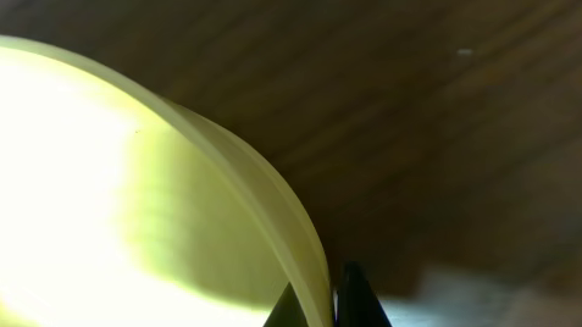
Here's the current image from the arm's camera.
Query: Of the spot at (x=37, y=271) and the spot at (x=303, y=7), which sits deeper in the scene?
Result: The spot at (x=37, y=271).
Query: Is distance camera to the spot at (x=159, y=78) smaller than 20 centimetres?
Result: Yes.
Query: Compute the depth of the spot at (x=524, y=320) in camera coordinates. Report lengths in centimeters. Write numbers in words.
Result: Ten centimetres.
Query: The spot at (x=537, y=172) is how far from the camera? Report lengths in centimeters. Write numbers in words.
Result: Nine centimetres.
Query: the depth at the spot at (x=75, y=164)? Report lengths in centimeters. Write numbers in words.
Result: Eleven centimetres.
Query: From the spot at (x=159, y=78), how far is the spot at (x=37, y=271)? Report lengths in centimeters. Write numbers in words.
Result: Seven centimetres.
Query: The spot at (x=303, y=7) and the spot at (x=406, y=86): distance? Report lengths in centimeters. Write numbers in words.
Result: Three centimetres.
